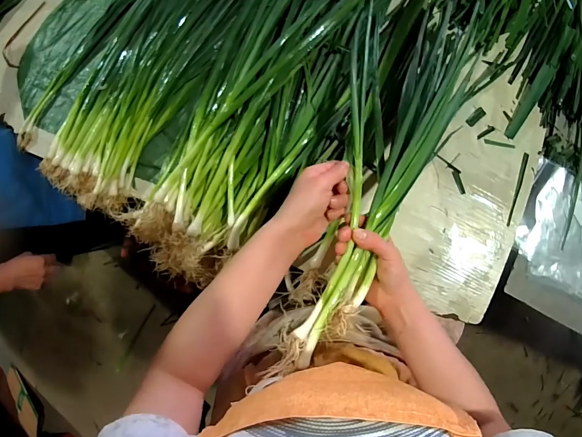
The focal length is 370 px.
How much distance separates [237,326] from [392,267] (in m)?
0.187

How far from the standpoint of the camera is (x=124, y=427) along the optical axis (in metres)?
0.256

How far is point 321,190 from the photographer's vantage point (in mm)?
406

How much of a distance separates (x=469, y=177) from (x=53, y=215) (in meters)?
0.927

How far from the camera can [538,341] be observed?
4.287ft

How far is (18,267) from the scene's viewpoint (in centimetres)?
59.4

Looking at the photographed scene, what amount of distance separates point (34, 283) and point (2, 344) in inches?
61.43

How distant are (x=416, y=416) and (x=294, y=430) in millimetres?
91

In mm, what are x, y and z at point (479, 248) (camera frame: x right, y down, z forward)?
(320, 43, 570)

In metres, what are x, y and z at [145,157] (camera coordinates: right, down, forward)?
(-0.260, -0.115, 0.626)

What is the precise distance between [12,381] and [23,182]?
5.277ft

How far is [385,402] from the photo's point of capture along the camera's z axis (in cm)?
24.6

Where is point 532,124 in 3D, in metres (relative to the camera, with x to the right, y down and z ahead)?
(0.448, -0.188, 0.566)

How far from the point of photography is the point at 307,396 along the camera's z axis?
0.844 feet

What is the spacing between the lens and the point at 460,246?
0.576 meters

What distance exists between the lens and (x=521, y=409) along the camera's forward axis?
1248 millimetres

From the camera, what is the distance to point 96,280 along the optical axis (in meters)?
1.471

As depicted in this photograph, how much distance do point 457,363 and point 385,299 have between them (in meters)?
0.119
